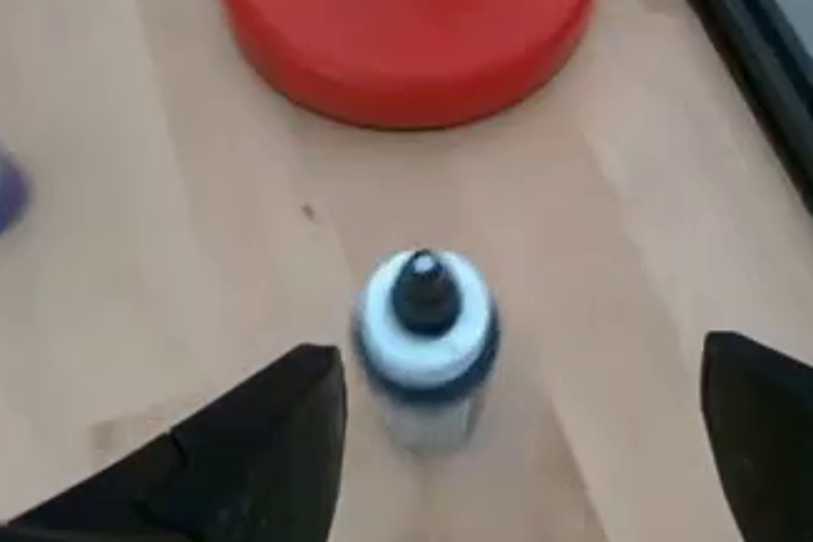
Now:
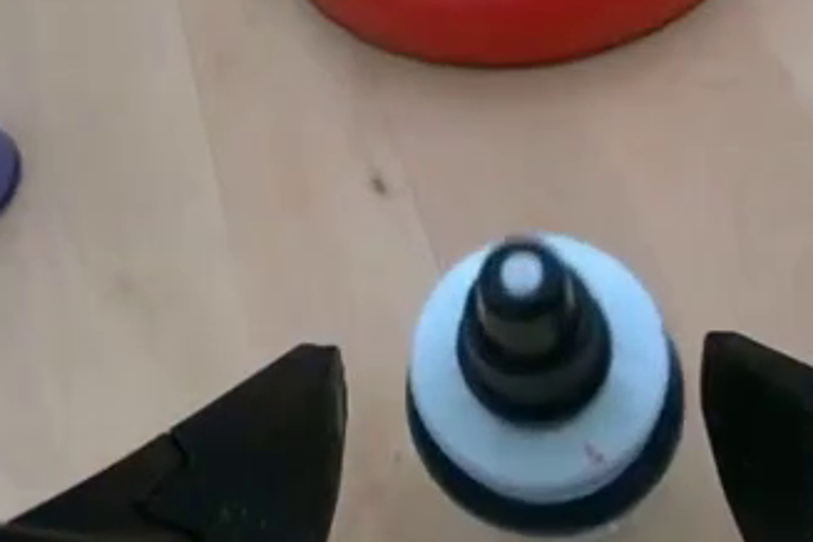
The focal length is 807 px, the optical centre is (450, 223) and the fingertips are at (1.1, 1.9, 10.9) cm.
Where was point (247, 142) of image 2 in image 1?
[210, 177]
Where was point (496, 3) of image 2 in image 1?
[395, 88]
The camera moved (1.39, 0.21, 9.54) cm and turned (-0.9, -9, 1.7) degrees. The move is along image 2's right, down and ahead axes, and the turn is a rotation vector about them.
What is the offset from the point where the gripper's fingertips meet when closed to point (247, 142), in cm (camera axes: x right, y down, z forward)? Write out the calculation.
In image 1: (210, 177)
Lens distortion: small
Without the rotation = (210, 177) rotated by (0.9, 9, -1.7) degrees = (341, 171)
Disparity in x = 341 - 247 = 94 px
Pixels from centre = 341 - 450 = -109 px
Depth = (focal length * move right - pixels from centre * move ahead) / disparity = (807 * 1.39 - (-109) * 9.54) / 94 = (1121.73 - (-1039.86)) / 94 = 2161.59 / 94 = 23.0 cm
Right of the camera = (x - centre x) * depth / focal length = (247 - 450) * 23.0 / 807 = -5.8 cm
Down from the camera = (y - centre y) * depth / focal length = (142 - 223) * 23.0 / 807 = -2.3 cm
Offset = (right, down, depth) - fingertips = (-5.8, -2.3, 23.0) - (1.1, 1.9, 10.9) = (-6.9, -4.2, 12.1) cm
Between the fingers? no
